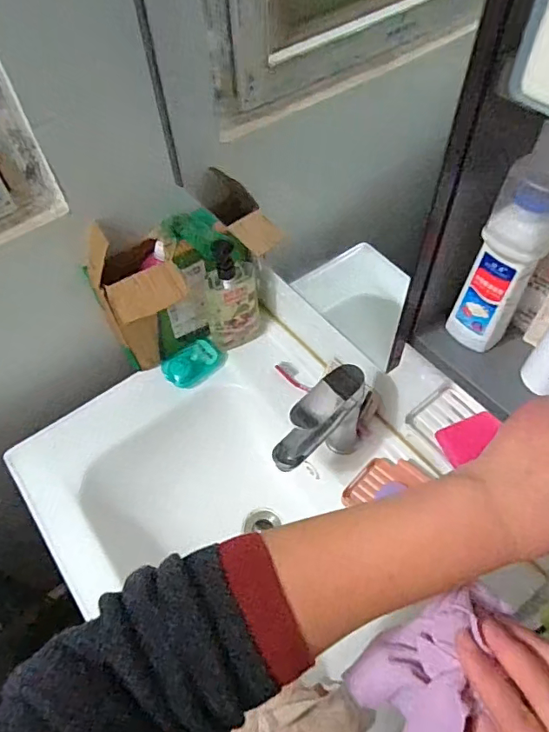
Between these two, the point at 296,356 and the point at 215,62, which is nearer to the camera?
the point at 215,62

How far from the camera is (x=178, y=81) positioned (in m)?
0.621

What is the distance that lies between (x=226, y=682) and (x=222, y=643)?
20mm

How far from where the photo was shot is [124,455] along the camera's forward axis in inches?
29.61

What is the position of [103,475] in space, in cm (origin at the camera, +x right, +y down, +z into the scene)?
(-25.1, 16.1, 73.6)

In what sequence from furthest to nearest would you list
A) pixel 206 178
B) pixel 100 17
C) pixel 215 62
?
pixel 206 178
pixel 215 62
pixel 100 17

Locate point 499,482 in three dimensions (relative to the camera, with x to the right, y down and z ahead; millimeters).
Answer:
(127, 66, 281)

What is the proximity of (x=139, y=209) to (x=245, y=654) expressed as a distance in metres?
0.610

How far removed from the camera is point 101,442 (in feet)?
2.447

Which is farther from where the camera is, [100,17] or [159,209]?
[159,209]

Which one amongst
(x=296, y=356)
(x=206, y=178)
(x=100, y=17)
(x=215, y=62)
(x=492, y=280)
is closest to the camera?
(x=492, y=280)

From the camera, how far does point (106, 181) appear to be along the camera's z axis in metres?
0.654

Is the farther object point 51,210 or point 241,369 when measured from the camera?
point 241,369

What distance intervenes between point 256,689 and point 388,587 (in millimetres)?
86

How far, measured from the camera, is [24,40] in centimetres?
49.9

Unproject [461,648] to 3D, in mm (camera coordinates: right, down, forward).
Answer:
(116, 175, 310)

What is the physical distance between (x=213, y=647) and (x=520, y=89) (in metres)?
0.291

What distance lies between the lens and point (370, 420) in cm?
72.9

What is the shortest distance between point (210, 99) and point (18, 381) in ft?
1.683

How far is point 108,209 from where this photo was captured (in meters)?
0.675

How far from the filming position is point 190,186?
70.0 cm

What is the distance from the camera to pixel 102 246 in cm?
64.4

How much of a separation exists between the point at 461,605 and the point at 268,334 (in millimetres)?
563
